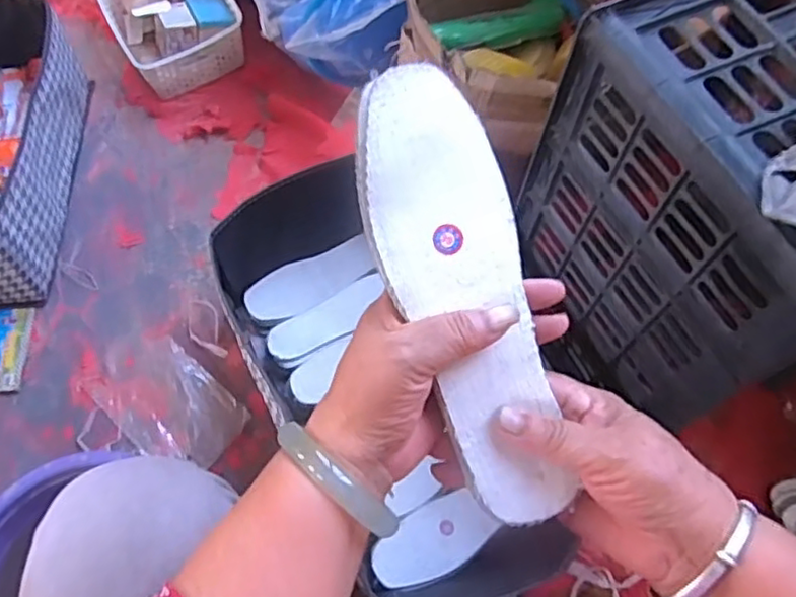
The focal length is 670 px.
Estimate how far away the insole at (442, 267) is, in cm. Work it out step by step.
Endpoints: (389, 67), (539, 523)
Real size ≈ 24.0 cm
Size in the image = √((539 - 389)² + (523 - 67)²) = 480 px
Distance from the camera = focal length × real size / size in the image = 670 × 24.0 / 480 = 33.5 cm
